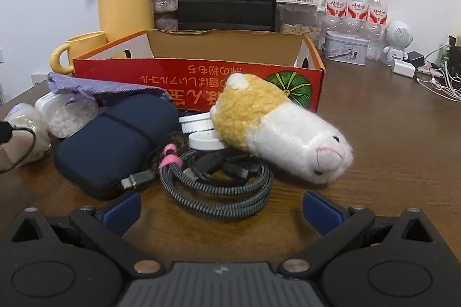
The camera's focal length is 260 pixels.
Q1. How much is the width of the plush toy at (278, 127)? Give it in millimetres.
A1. 49 mm

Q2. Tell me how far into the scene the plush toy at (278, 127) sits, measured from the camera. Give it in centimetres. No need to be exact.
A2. 18 cm

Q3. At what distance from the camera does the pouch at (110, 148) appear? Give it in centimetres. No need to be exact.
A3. 20 cm

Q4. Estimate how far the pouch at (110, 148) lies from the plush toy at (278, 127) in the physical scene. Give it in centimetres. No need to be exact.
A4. 14 cm

